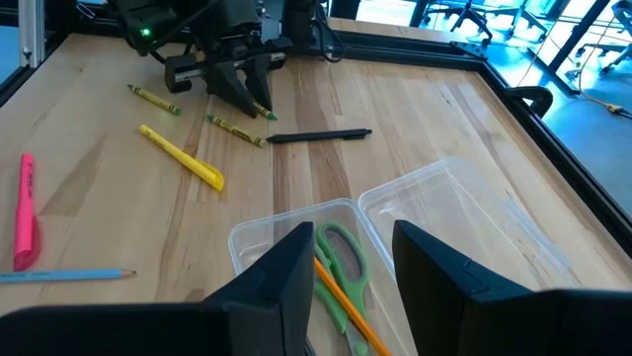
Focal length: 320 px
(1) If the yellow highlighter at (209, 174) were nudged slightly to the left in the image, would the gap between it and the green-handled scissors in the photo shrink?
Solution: no
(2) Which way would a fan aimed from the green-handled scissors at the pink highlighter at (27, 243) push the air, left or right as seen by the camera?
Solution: left
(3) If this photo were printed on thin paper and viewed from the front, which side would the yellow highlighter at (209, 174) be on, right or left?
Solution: left
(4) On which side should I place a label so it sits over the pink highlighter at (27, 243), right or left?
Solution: left
